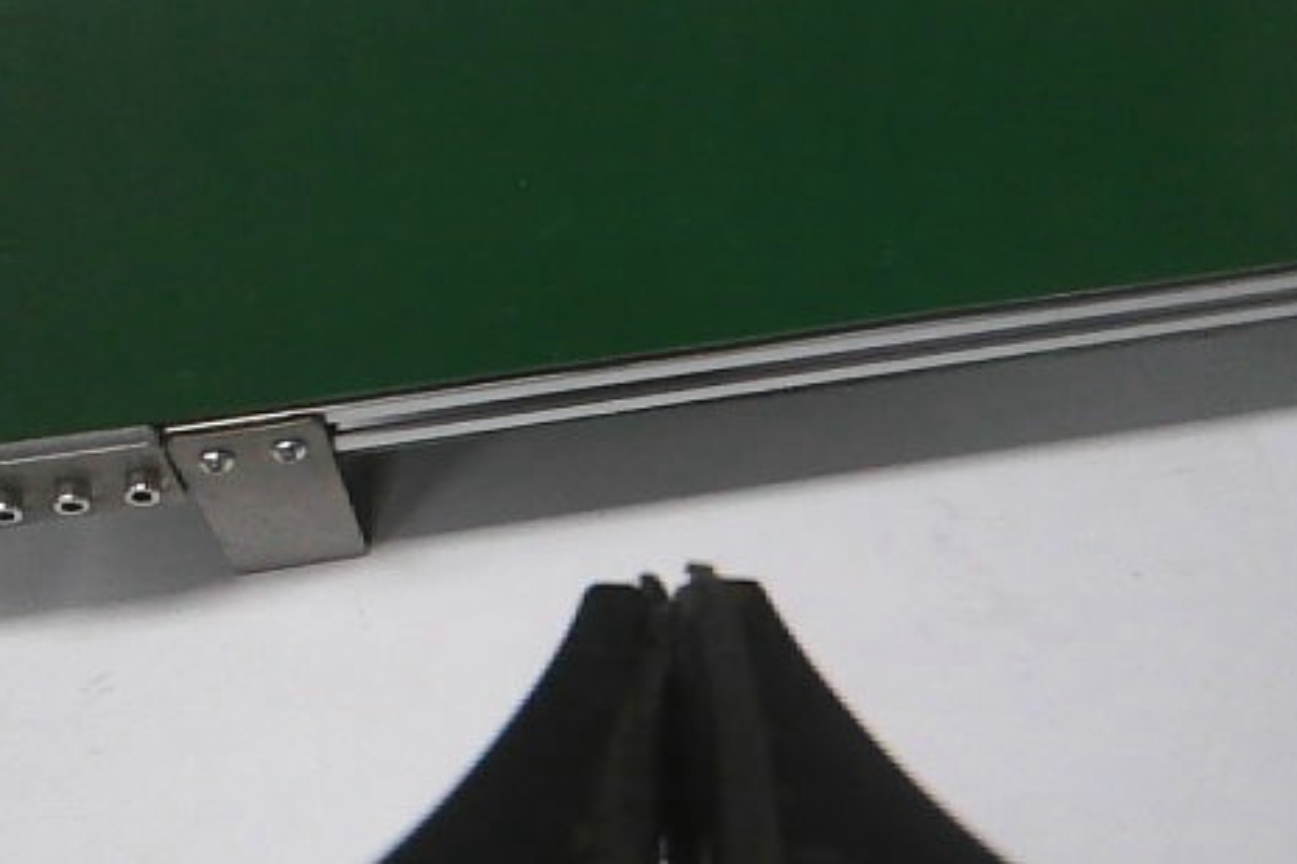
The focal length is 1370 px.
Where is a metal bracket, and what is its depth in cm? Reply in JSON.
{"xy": [266, 487], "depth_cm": 32.1}
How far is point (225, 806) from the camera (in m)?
0.325
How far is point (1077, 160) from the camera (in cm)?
34.5
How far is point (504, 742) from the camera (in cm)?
8.9
